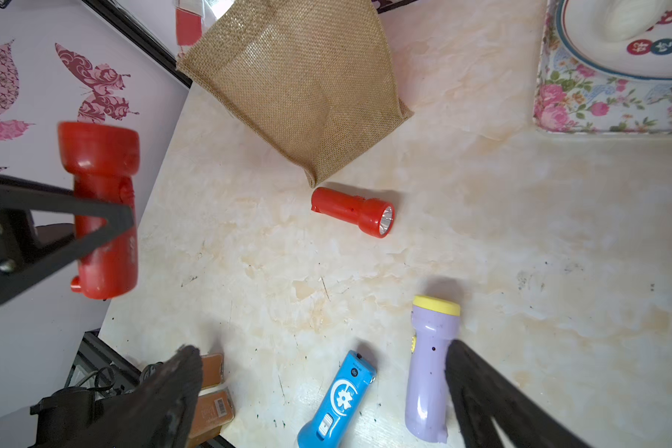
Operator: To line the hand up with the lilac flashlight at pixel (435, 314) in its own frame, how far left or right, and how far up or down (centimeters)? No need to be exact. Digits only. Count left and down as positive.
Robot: (-11, 11)
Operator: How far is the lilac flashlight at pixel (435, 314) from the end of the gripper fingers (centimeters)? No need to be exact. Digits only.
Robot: 20
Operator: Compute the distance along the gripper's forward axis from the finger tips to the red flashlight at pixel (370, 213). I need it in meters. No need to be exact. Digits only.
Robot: 0.22
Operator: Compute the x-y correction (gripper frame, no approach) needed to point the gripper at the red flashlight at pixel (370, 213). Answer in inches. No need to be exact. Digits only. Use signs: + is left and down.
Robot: (-2, 2)
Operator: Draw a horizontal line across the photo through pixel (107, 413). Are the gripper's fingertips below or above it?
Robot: above
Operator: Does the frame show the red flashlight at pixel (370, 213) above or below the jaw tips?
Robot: above
